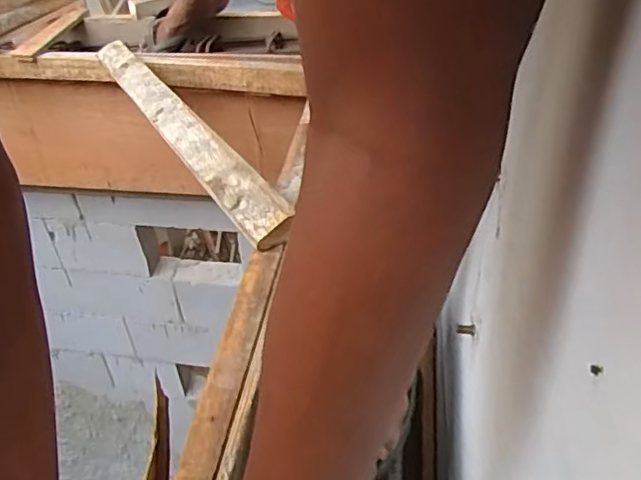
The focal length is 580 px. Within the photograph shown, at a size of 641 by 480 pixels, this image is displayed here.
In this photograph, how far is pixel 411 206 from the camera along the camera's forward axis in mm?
181

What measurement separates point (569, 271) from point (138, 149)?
3.981 ft

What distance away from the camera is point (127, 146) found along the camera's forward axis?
4.199 feet

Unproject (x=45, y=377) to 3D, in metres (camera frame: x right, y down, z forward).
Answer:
(-0.130, 0.065, 0.268)

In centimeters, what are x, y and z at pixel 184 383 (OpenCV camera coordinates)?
(-47.9, 50.2, 203.5)

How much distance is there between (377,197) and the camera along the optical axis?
18.4 cm

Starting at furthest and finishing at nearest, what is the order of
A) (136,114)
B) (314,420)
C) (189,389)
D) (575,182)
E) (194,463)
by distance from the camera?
(189,389), (136,114), (194,463), (314,420), (575,182)

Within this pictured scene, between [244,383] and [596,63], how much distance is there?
0.41 meters

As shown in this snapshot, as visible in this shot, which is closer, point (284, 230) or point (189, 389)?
point (284, 230)

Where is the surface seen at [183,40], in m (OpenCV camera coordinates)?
(-0.298, -0.435, 1.208)

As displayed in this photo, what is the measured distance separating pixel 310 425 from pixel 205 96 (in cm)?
100.9

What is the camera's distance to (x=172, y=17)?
1.16 m

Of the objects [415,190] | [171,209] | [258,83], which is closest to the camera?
[415,190]

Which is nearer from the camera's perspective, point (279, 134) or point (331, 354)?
point (331, 354)

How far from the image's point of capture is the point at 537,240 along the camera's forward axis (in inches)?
10.03

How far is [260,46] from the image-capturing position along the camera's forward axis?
1.19 m

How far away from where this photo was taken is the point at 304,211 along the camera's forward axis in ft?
0.71

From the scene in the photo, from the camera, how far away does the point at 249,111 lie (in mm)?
1170

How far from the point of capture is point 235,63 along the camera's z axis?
1.10m

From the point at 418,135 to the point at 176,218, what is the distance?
54.35 inches

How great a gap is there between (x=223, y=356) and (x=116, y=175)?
878 millimetres

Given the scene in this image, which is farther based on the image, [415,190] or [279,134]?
[279,134]

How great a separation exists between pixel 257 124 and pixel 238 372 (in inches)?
29.50
